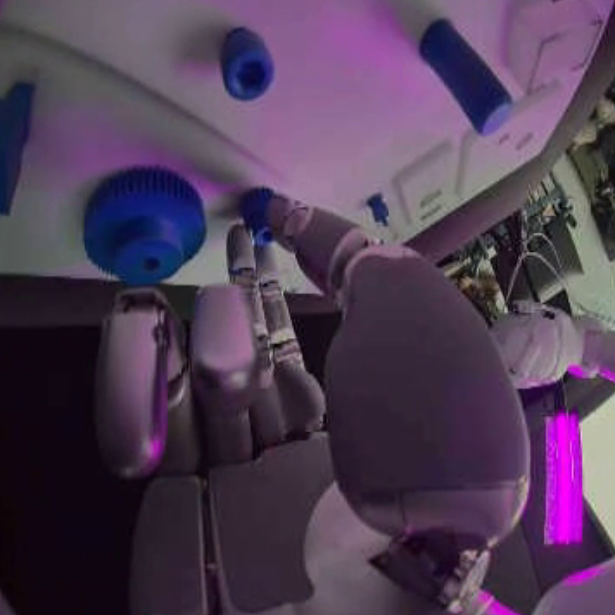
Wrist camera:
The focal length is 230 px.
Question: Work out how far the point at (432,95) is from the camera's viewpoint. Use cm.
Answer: Roughly 9.7 centimetres.

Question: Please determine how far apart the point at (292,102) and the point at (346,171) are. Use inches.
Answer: approx 2.5 inches

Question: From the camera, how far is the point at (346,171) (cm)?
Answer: It's roughly 13.9 centimetres from the lens.

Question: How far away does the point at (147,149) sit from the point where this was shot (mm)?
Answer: I'd estimate 73 millimetres.

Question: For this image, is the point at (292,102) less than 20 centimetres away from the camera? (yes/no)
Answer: Yes.

